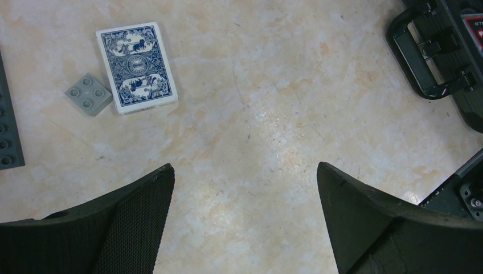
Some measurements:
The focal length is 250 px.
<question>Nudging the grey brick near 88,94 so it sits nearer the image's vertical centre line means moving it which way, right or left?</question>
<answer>right</answer>
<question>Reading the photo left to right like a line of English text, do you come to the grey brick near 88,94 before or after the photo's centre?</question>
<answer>before</answer>
